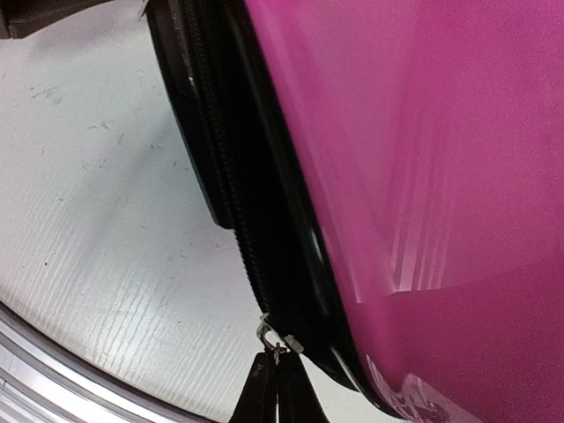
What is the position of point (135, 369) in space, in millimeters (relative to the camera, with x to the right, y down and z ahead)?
(-100, 111, 180)

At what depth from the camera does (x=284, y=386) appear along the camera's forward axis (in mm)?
74

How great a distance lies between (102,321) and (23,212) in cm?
9.2

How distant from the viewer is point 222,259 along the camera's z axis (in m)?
0.200

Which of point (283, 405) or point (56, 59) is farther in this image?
point (56, 59)

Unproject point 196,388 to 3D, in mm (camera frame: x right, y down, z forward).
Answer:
(-59, 129, 193)

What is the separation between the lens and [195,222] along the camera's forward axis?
0.195 meters

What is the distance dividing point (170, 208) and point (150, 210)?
0.044ft

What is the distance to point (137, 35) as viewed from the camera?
0.179 meters

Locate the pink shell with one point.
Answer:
[423,132]

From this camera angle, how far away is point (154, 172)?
0.186 metres

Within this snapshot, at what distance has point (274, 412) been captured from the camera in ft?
0.213

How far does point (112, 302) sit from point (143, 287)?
0.081 feet

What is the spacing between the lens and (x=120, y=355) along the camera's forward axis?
177mm

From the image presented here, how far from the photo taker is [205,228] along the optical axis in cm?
19.7

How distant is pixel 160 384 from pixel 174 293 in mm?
73

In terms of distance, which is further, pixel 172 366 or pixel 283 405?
pixel 172 366
